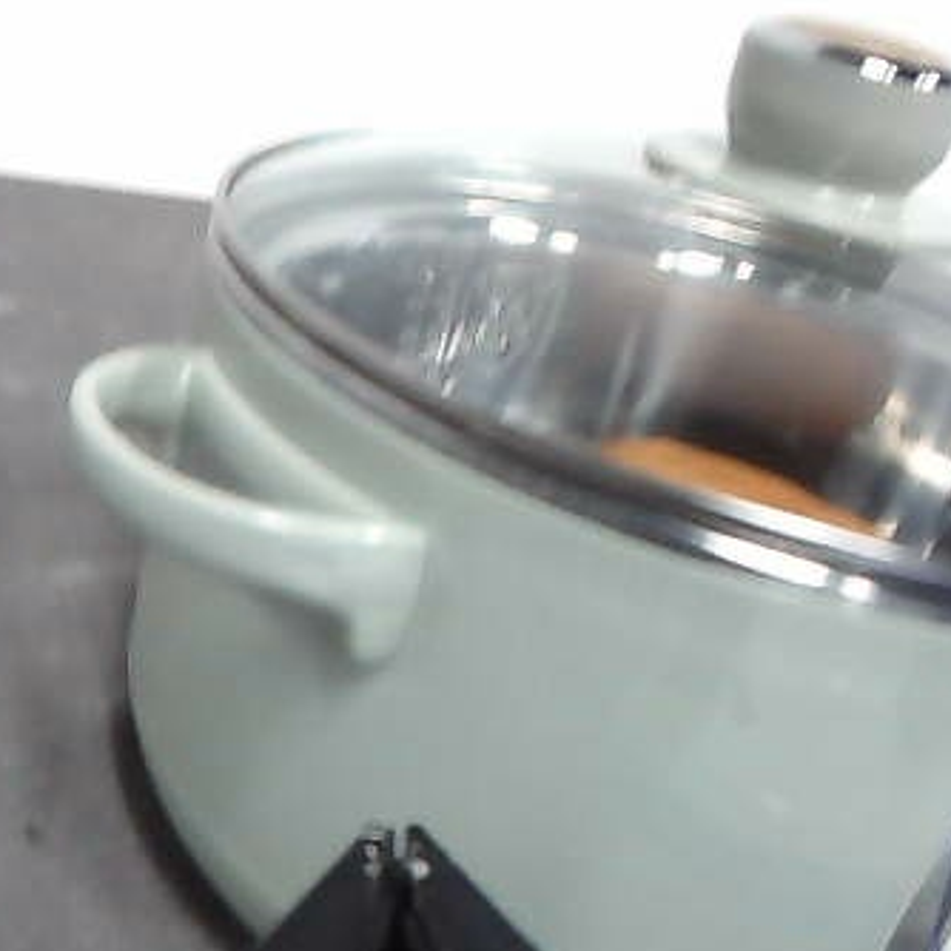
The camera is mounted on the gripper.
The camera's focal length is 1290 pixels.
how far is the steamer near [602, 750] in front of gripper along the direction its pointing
About 6.5 cm, forward only.
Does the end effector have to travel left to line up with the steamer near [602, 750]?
nope
